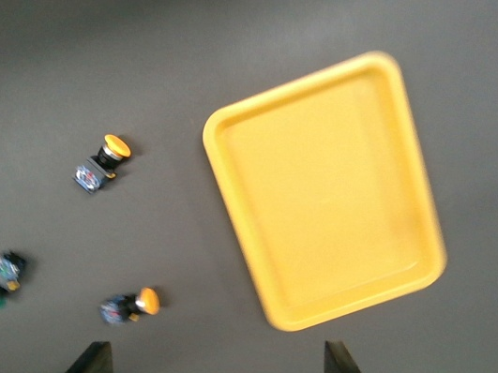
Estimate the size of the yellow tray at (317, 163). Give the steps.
Actual size ≈ 33.4 cm
Edge pixels: (292, 81), (373, 304)
Size in pixels = √((373 − 292)² + (304 − 81)²) = 237 px
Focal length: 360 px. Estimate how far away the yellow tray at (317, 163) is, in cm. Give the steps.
Distance from the camera = focal length × actual size / size in pixels = 360 × 33.4 / 237 = 50.7 cm
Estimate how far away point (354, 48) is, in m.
0.48
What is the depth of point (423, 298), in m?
0.56
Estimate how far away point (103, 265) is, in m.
0.54
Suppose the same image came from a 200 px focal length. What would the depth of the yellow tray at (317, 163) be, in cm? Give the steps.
Distance from the camera = focal length × actual size / size in pixels = 200 × 33.4 / 237 = 28.2 cm
